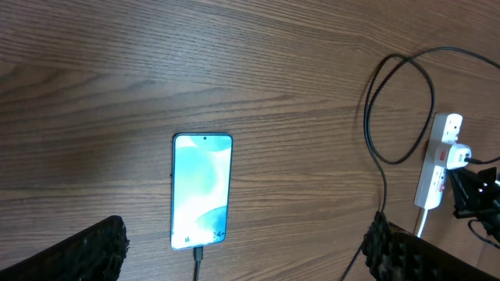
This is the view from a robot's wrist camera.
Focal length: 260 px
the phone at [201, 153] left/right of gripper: left
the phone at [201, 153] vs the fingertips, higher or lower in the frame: higher
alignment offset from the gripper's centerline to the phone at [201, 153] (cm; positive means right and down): (-6.1, 8.2)
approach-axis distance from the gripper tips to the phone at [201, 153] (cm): 20.9
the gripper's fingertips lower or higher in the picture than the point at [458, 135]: lower
